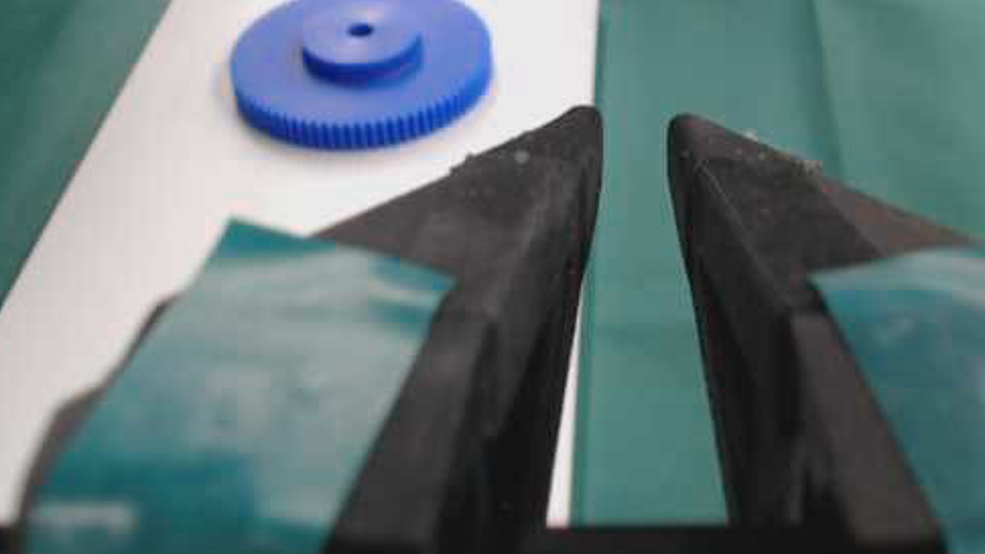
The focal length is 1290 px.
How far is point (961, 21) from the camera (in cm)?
63.0
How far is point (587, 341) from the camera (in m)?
0.449
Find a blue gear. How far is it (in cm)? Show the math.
Position in the image: (368, 65)
Edge pixels: (234, 83), (490, 51)
Span in the image = sqrt((490 - 234)**2 + (83 - 51)**2) = 258 px
Physical span ~ 11.1 cm
Depth = focal length * physical span / span in the image = 1290 * 11.1 / 258 = 55.5 cm
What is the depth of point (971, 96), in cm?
57.8
